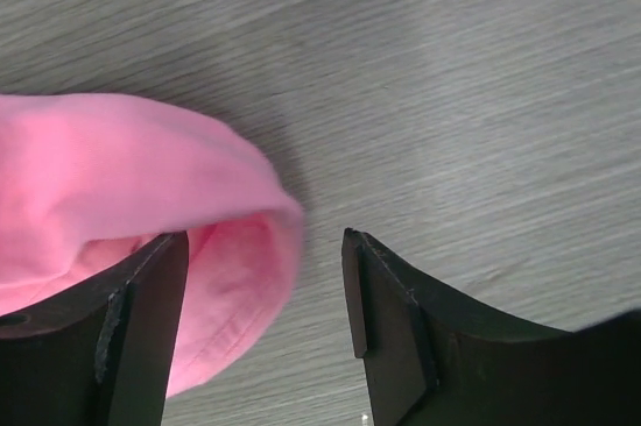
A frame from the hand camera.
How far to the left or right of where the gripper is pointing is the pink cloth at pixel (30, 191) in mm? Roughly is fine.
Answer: Left 84 mm
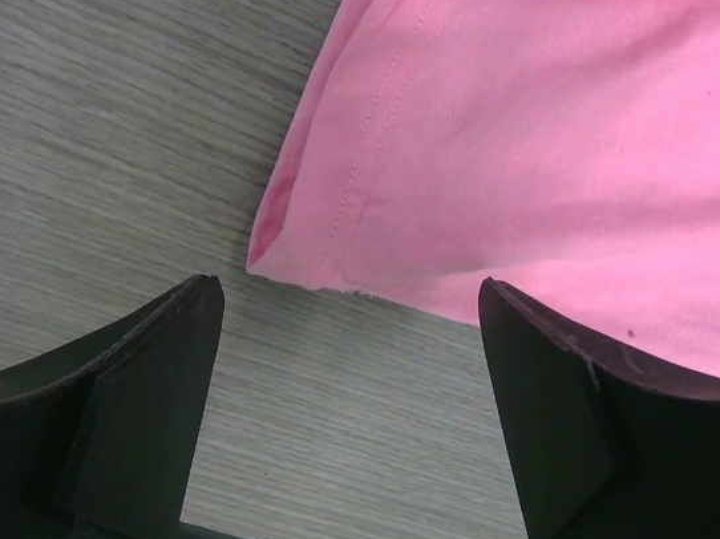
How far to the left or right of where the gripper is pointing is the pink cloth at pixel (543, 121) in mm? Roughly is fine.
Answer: Right 60 mm
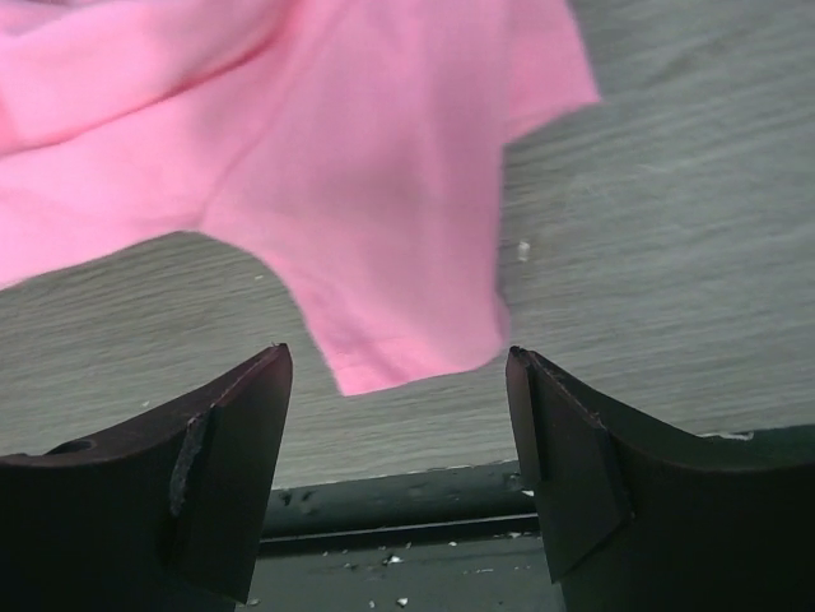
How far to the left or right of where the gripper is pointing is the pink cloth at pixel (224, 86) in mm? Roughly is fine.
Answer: Left 58 mm
